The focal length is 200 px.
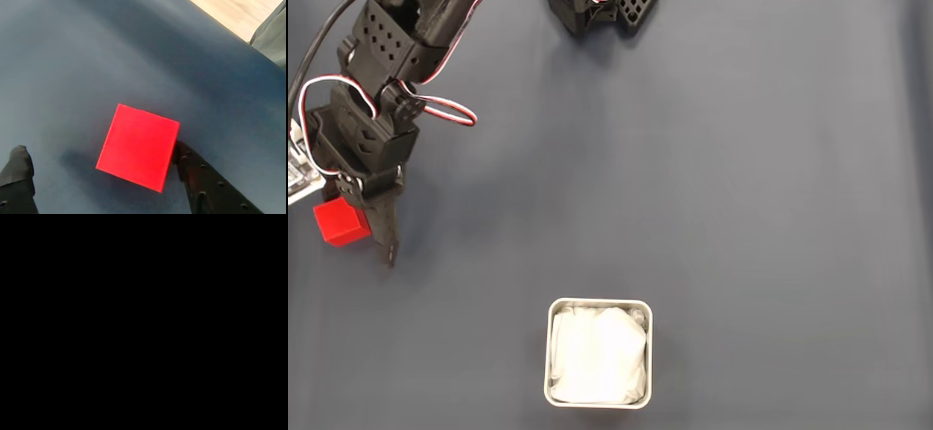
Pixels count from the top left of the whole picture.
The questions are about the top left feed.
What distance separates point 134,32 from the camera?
0.154 meters

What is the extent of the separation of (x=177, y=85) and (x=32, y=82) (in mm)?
110

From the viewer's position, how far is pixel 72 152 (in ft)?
0.472

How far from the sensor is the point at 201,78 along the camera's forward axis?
15.0 cm

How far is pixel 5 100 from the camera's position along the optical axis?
14.7 centimetres

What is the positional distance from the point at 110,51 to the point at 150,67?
0.035 metres

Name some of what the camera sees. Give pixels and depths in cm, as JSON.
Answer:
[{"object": "cloth", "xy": [20, 51], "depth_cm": 15.1}]

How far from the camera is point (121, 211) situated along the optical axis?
140 mm

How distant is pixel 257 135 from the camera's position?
14.6cm

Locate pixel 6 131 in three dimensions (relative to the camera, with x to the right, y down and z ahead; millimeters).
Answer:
(-99, 18, 144)

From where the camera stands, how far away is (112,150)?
11.9 cm

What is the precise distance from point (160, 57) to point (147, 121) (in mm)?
58

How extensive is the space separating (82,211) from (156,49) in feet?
0.413

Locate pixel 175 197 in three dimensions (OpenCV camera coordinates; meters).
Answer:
(0.021, 0.059, 0.142)

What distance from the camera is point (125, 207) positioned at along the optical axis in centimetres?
14.1
